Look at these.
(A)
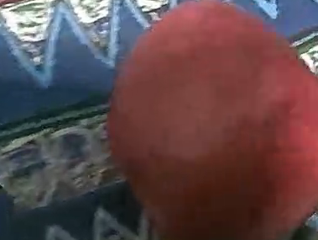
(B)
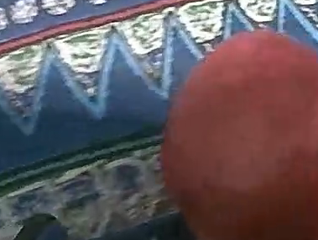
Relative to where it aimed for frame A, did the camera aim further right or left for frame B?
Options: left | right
left
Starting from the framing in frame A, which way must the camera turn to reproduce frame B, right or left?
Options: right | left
left
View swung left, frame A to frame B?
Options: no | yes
yes
